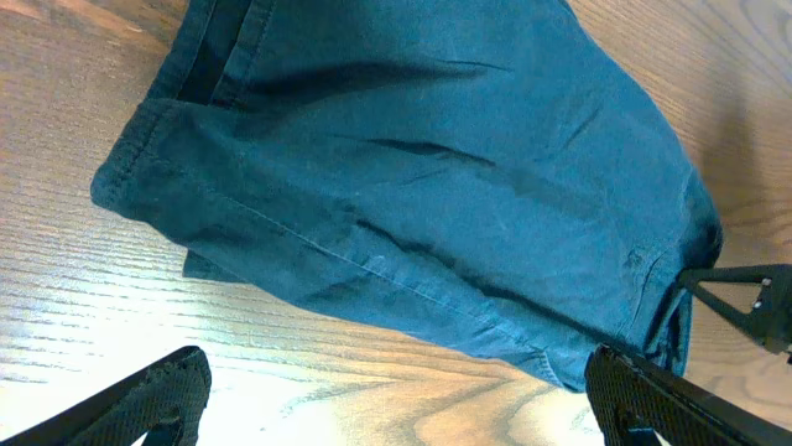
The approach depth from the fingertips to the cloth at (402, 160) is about 187 millimetres.
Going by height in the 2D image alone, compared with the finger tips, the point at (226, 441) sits lower.
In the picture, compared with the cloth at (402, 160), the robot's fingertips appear lower.
